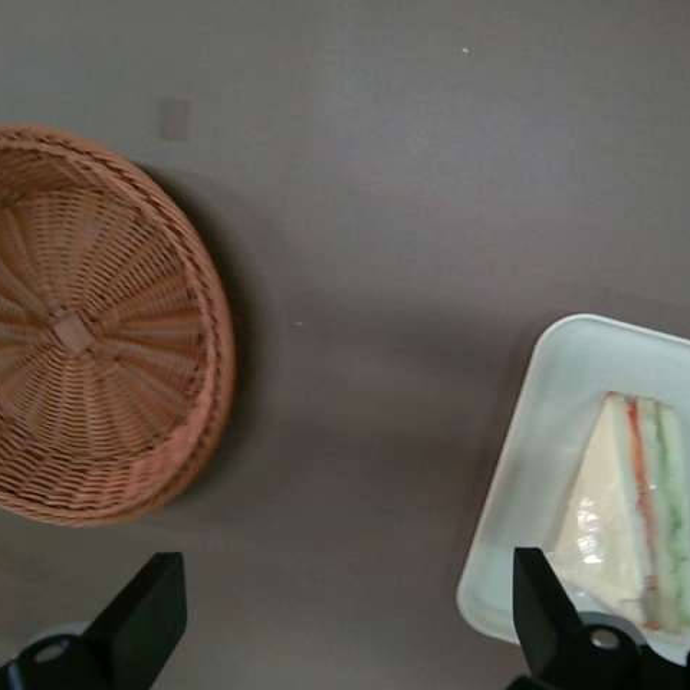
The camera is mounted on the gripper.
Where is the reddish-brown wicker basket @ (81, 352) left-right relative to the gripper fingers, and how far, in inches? left: 9.1 inches
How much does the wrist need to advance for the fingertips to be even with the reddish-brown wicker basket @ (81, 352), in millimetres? 290 millimetres
